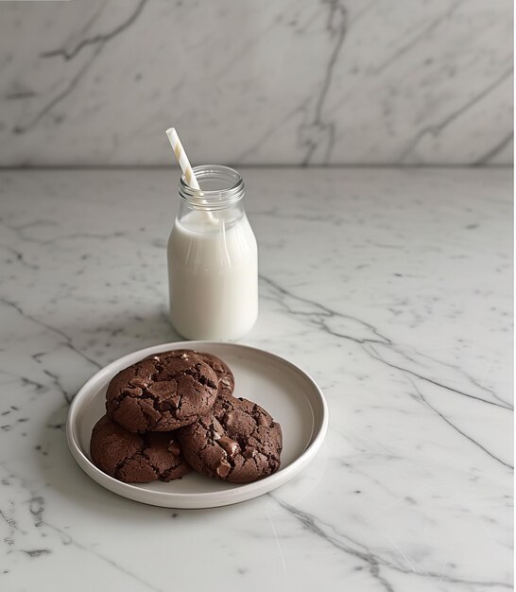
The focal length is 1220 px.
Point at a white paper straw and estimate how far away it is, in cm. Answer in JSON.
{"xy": [182, 159], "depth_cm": 93.7}
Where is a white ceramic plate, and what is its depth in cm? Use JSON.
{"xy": [249, 385], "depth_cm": 93.0}
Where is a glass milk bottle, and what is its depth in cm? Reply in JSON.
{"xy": [212, 259], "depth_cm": 95.9}
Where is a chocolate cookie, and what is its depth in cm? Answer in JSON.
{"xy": [162, 392], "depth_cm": 83.4}
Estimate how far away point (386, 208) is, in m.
1.26
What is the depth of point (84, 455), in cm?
83.8
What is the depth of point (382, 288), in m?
1.09
